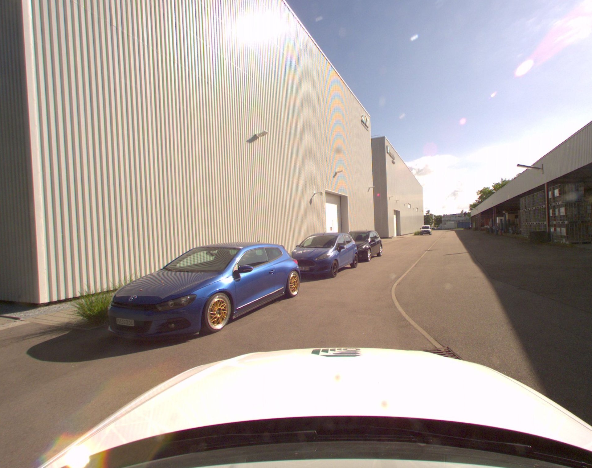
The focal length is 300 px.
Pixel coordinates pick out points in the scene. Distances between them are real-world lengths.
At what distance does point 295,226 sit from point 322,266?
26.3ft

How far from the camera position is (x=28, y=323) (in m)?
6.36

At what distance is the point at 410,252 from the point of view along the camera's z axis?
59.6ft

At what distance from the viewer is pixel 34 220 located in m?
7.26

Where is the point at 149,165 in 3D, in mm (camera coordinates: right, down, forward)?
(-4354, -2043, 9673)

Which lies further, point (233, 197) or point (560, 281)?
point (233, 197)

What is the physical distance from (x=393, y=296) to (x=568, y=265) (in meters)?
6.39

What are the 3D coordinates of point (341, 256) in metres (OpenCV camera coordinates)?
(1.67, 0.81, 10.55)

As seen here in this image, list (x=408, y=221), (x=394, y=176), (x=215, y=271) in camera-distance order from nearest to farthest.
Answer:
(x=215, y=271) < (x=394, y=176) < (x=408, y=221)

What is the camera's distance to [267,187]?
49.7ft

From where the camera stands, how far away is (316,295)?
286 inches

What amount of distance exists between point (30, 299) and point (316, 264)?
684cm

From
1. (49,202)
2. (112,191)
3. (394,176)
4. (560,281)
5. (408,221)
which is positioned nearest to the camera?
(560,281)

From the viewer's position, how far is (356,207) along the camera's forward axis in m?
28.1

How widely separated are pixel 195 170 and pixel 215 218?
73.8 inches

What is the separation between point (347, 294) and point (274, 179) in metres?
9.68

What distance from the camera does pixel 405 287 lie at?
7705 mm

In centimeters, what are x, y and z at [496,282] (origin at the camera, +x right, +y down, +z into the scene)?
(495, 118, 682)

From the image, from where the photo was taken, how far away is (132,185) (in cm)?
912

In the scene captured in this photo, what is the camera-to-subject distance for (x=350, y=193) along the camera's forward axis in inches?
1045

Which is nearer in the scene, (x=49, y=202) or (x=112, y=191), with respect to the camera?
(x=49, y=202)

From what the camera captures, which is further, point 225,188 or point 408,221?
point 408,221

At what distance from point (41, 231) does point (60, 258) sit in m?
0.71
